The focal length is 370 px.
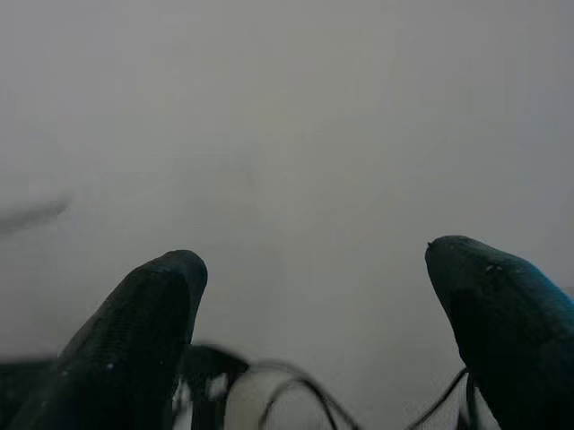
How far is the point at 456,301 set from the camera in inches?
3.35

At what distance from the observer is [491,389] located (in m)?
0.07

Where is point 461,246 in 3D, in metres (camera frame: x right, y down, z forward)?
(0.042, 0.007, 0.089)

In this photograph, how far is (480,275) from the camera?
2.96 inches

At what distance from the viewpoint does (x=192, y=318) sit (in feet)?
0.30

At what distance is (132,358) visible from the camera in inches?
2.47

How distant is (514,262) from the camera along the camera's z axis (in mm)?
75

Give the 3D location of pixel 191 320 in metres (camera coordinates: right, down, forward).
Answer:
(-0.024, 0.026, 0.089)

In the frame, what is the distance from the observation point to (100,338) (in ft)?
0.20

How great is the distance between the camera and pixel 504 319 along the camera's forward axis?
2.65 inches

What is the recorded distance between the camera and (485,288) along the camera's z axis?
0.07m
